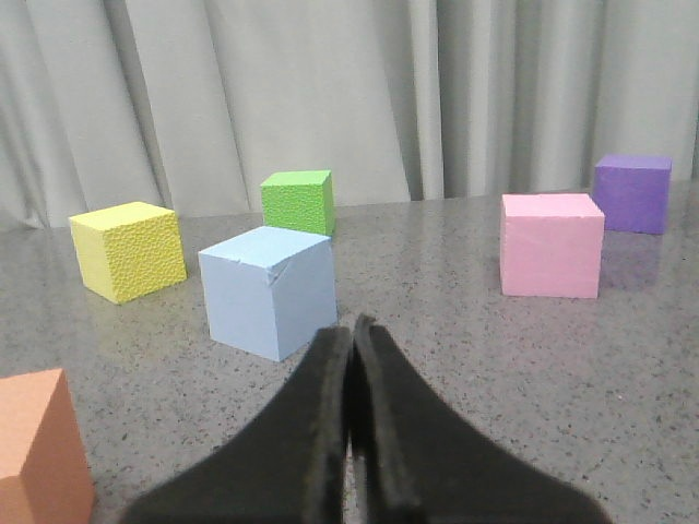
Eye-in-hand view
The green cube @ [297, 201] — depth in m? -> roughly 0.507 meters
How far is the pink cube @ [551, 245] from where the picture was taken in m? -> roughly 0.366 meters
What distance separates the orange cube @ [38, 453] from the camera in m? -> roughly 0.171 meters
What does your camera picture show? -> It shows colourful blocks scattered on a speckled grey surface in front of a pale curtain, with my dark gripper in the foreground.
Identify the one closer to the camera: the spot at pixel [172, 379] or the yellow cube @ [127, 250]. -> the spot at pixel [172, 379]
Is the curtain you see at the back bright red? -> No, it's pale grey.
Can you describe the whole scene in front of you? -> Several plain blocks in different colours, including yellow, green, light blue, pink, purple and orange, are spread out on a speckled grey surface. A pale grey curtain hangs behind them, and the dark fingers of my gripper reach in from the bottom of the view.
